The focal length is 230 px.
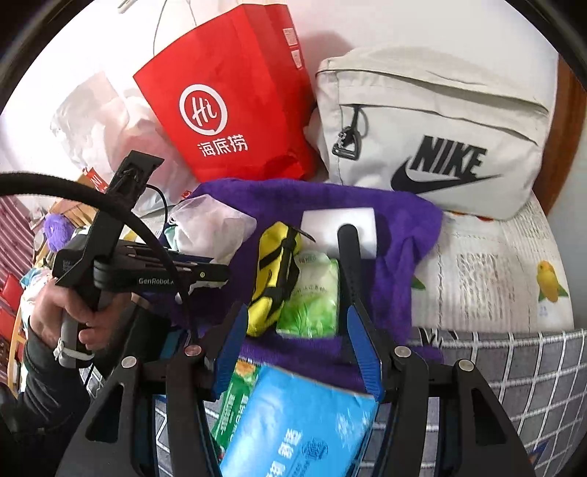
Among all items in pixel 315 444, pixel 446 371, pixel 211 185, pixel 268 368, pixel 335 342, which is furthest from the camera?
pixel 211 185

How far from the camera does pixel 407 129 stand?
0.642ft

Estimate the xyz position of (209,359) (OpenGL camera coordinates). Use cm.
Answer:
(-3.2, -4.0, -7.1)

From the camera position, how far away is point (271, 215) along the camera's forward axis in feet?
1.014

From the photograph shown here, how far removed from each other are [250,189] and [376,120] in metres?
0.198

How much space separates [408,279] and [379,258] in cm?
5.1

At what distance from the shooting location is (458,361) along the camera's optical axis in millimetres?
63

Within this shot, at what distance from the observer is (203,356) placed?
2.81 inches

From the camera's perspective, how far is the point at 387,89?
0.184 meters

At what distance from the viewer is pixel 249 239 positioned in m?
0.294

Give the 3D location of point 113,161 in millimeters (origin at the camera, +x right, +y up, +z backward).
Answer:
(-324, 154, -274)

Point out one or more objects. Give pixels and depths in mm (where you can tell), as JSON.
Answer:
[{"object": "fruit-print cloth", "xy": [495, 264]}, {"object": "grey checked cover", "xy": [514, 367]}, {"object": "grey Nike bag", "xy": [433, 128], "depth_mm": 183}, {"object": "blue tissue pack", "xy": [293, 418], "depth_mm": 119}, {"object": "red paper bag", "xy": [234, 102], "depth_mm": 232}, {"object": "green wipes pack", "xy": [315, 293], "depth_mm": 201}]

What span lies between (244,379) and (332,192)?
0.234 meters

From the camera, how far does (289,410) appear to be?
0.406ft

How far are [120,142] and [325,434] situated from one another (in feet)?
1.577

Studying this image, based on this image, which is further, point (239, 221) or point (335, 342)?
point (239, 221)

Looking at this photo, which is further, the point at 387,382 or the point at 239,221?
the point at 239,221

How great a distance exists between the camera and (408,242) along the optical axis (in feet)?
0.657
